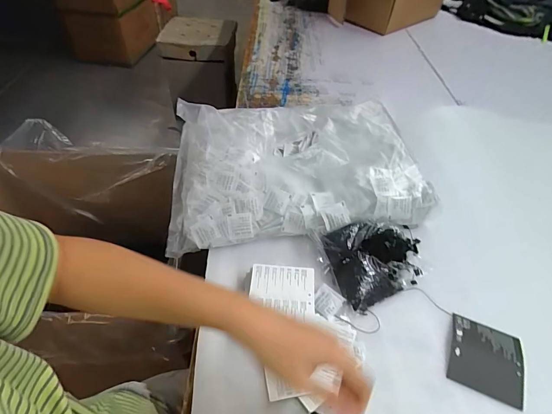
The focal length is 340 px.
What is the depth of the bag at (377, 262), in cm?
52.1
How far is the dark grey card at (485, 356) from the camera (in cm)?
44.7
